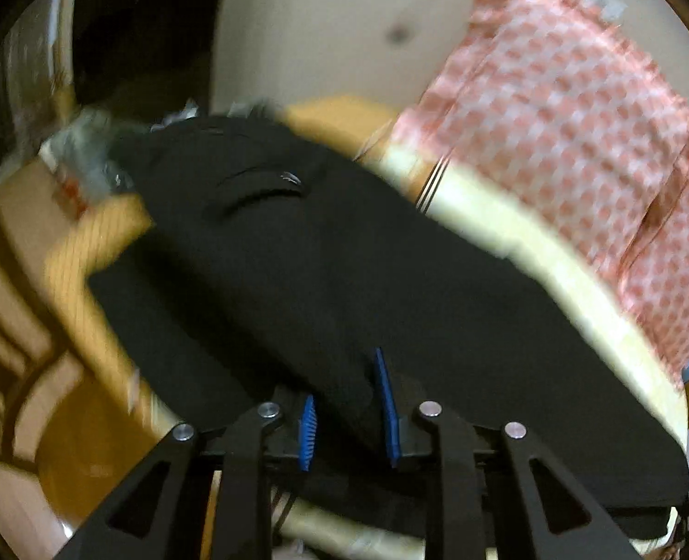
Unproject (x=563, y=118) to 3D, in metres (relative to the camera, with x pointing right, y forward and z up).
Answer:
(0.315, 0.266, 0.237)

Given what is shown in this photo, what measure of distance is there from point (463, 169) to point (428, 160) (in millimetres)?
65

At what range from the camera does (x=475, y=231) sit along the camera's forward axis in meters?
0.28

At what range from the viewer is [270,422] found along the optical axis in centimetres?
7.0

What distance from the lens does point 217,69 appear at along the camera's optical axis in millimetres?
578

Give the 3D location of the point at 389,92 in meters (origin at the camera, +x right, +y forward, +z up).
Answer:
(0.088, 0.479, 0.381)

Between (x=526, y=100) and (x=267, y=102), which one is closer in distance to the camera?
(x=526, y=100)

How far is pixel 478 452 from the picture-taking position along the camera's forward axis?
0.192 ft

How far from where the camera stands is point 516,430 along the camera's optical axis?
0.06 meters

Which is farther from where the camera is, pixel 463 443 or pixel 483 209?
pixel 483 209

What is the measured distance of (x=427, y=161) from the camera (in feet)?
1.17

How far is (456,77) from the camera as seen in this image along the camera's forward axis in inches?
13.90

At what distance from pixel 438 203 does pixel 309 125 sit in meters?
0.20

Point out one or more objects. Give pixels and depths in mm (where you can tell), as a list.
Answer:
- orange knit cover [86,258]
- cream bedspread [556,271]: 295 mm
- black pants [330,262]

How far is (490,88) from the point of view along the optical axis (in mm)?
303

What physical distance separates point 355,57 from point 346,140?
0.31 meters

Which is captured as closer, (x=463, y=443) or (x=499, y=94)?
(x=463, y=443)

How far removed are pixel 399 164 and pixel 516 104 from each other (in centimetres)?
21.1
